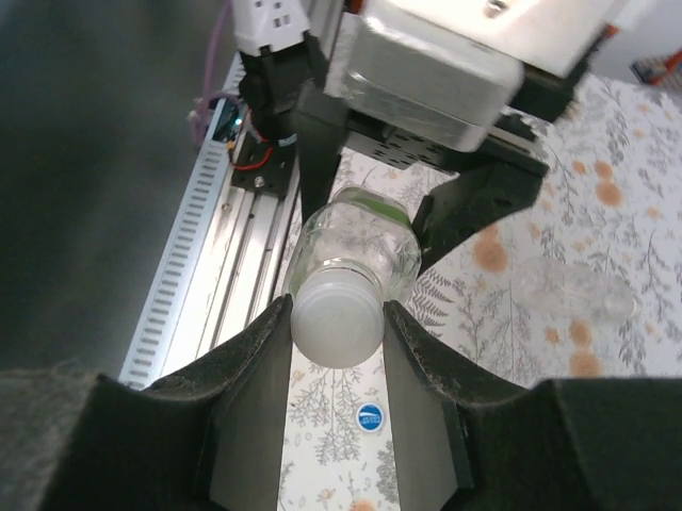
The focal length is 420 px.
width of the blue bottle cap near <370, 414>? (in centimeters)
2.8
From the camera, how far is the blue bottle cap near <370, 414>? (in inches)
16.9
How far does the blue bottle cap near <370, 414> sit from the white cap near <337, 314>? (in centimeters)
32.7
